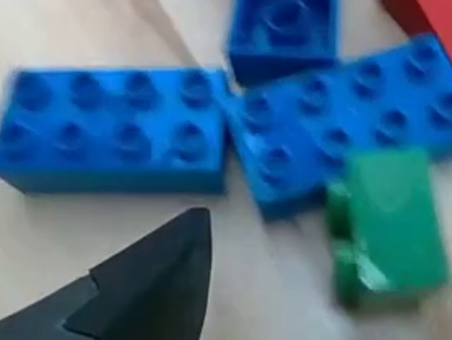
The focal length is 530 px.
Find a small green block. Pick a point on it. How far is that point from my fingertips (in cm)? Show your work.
Where the fingertips would meet: at (340, 231), depth ≈ 10.9 cm
Small green block: at (387, 230), depth ≈ 11.7 cm
Ahead = object depth − fingertip depth = 11.7 − 10.9 = 0.8 cm
Right of the fingertips ≈ 1.1 cm
Down from the fingertips ≈ 0.1 cm
Total distance = √(ahead² + right² + down²) = √(0.8² + 1.1² + 0.1²) = 1.4 cm
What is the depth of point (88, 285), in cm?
7.1
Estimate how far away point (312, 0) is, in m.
0.159
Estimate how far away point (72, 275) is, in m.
0.146
